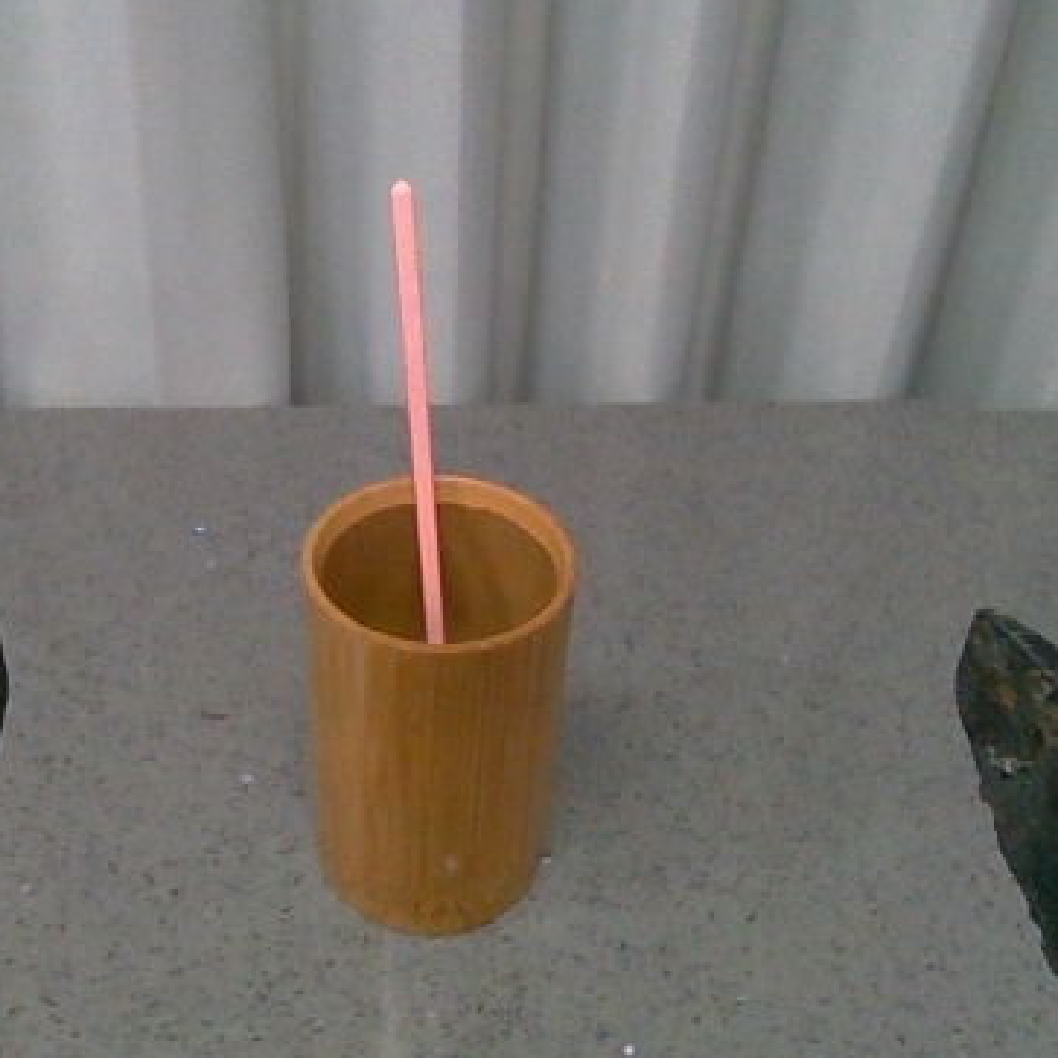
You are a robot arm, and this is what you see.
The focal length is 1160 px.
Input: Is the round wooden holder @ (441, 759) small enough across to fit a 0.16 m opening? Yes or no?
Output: Yes.
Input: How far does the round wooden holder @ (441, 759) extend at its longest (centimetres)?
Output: Roughly 15.0 cm.
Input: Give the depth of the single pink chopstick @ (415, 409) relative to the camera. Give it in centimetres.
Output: Roughly 37.7 cm.
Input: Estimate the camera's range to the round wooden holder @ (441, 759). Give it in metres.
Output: Roughly 0.341 m.
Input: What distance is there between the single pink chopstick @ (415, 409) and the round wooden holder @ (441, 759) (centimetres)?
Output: Roughly 10.8 cm.
